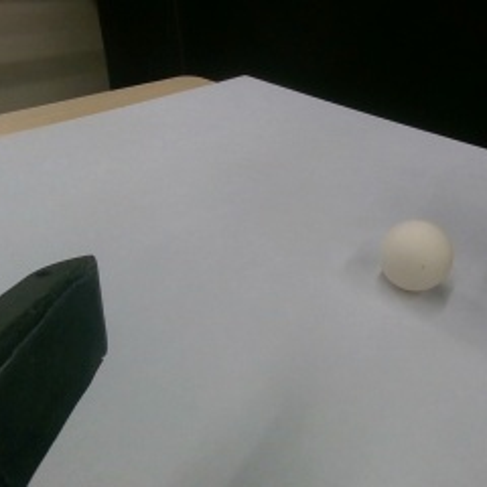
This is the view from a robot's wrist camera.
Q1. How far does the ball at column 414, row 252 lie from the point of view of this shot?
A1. Relative to the camera, the ball at column 414, row 252 sits at a depth of 23.5 cm.

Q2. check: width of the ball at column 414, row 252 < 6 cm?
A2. yes

